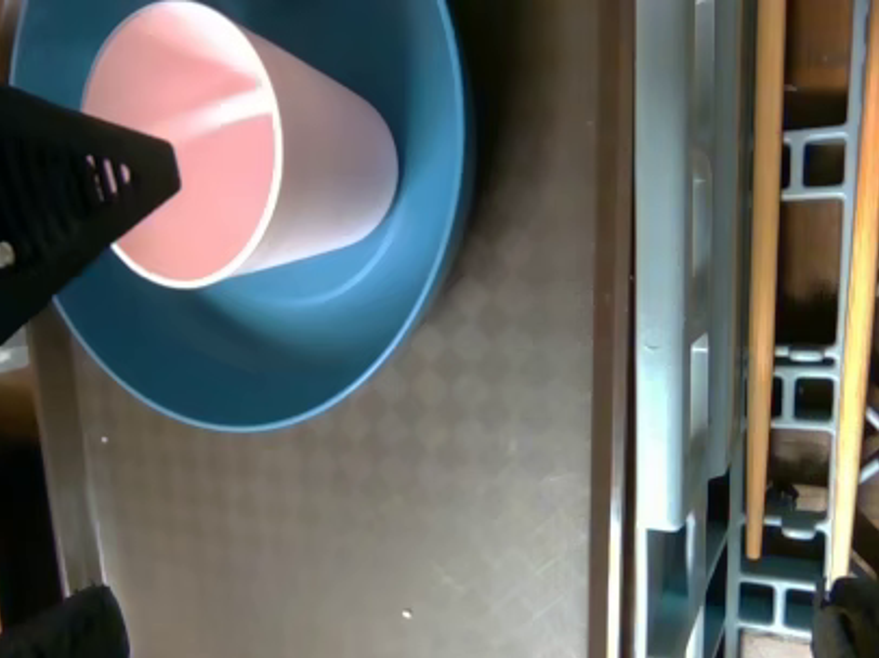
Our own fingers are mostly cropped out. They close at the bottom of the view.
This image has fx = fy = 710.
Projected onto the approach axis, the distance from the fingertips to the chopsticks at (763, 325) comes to 0.119 m.
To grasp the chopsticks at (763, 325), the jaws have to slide right.
